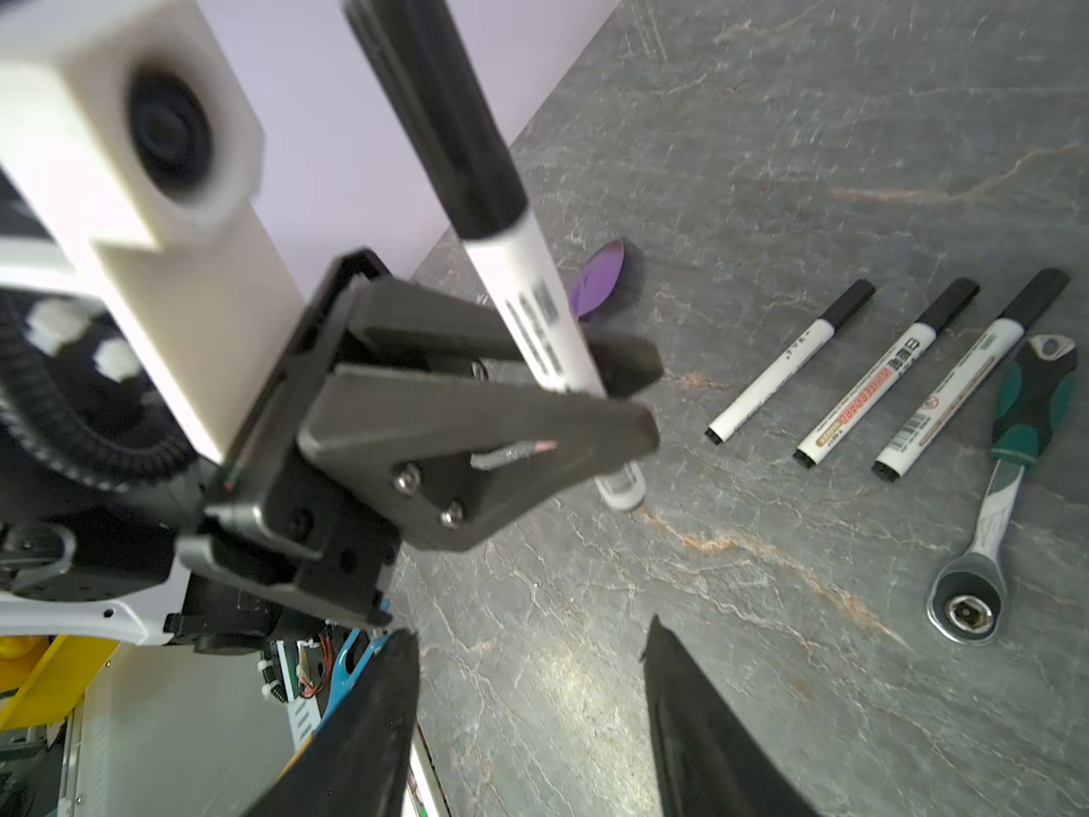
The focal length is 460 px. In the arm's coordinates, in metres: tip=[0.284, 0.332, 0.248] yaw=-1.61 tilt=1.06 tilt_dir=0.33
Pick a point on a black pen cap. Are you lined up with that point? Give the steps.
Black pen cap: pixel (436, 105)
Where the gripper would land if lowered vertically: (741, 659)
Gap right in the image ≈ 0.026 m (as if seen from straight overhead; perspective puts the point's pixel left of the landing spot)
Gap up in the image ≈ 0.063 m
Image right, in the arm's axes = (cos(yaw), sin(yaw)) = (cos(-1.61), sin(-1.61)) = (-0.039, -0.999)
Image up, in the arm's axes = (-sin(yaw), cos(yaw)) = (0.999, -0.039)
Move = gap right × image right + gap up × image up = 0.026 × (-0.039, -0.999) + 0.063 × (0.999, -0.039) = (0.062, -0.028) m
New position = tip + move = (0.284, 0.332) + (0.062, -0.028) = (0.346, 0.304) m
Length of the move = √(0.062² + (-0.028)²) = 0.068 m
Lined up (within 0.02 m)? 0.068 ≥ 0.02, so no
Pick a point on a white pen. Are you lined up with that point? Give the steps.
White pen: pixel (527, 282)
Where the gripper would land if lowered vertically: (741, 659)
Gap right in the image ≈ 0.023 m (as if seen from straight overhead; perspective puts the point's pixel left of the landing spot)
Gap up in the image ≈ 0.055 m
Image right, in the arm's axes = (cos(yaw), sin(yaw)) = (cos(-1.61), sin(-1.61)) = (-0.039, -0.999)
Image up, in the arm's axes = (-sin(yaw), cos(yaw)) = (0.999, -0.039)
Move = gap right × image right + gap up × image up = 0.023 × (-0.039, -0.999) + 0.055 × (0.999, -0.039) = (0.054, -0.025) m
New position = tip + move = (0.284, 0.332) + (0.054, -0.025) = (0.338, 0.307) m
Length of the move = √(0.054² + (-0.025)²) = 0.060 m
Lined up (within 0.02 m)? 0.060 ≥ 0.02, so no
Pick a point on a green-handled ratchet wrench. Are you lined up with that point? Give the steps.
Green-handled ratchet wrench: pixel (1007, 481)
Where the gripper would land if lowered vertically: (741, 659)
Gap right in the image ≈ 0.141 m
Gap up in the image ≈ 0.075 m
Image right, in the arm's axes = (cos(yaw), sin(yaw)) = (cos(-1.61), sin(-1.61)) = (-0.039, -0.999)
Image up, in the arm's axes = (-sin(yaw), cos(yaw)) = (0.999, -0.039)
Move = gap right × image right + gap up × image up = 0.141 × (-0.039, -0.999) + 0.075 × (0.999, -0.039) = (0.069, -0.144) m
New position = tip + move = (0.284, 0.332) + (0.069, -0.144) = (0.353, 0.188) m
Length of the move = √(0.069² + (-0.144)²) = 0.160 m
Lined up (within 0.02 m)? 0.160 ≥ 0.02, so no
